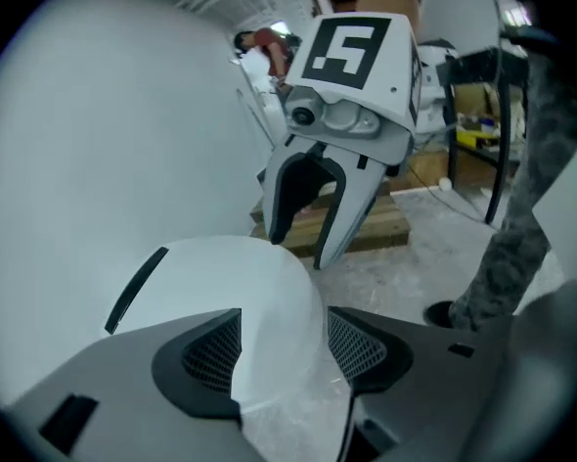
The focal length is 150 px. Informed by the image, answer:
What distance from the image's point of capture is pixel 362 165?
10.8 cm

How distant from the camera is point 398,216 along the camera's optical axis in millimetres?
661

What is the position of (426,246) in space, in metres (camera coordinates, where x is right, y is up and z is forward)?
(0.678, -0.071, 0.567)

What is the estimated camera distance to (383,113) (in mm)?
82

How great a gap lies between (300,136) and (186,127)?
1.014 metres

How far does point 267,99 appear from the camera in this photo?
183.4 cm

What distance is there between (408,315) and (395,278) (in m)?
0.167

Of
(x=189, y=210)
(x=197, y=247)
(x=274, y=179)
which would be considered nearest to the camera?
(x=274, y=179)

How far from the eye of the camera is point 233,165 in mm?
1063

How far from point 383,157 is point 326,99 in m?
0.067

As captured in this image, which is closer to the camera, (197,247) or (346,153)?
(346,153)

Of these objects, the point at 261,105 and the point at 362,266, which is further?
the point at 261,105

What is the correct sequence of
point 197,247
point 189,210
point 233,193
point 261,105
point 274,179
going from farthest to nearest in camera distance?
point 261,105 > point 233,193 > point 189,210 > point 197,247 > point 274,179

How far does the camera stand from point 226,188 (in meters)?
0.977

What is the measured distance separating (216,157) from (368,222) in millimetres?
1048

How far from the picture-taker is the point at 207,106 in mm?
849

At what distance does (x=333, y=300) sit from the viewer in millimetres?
586

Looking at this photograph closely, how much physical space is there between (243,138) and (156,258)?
4.173 feet

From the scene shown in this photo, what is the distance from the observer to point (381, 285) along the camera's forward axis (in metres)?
0.545

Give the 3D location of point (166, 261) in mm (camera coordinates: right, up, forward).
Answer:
(-344, -86, 345)

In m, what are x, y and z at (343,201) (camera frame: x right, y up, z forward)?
(0.044, 0.024, 0.113)

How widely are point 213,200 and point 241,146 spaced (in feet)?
2.109
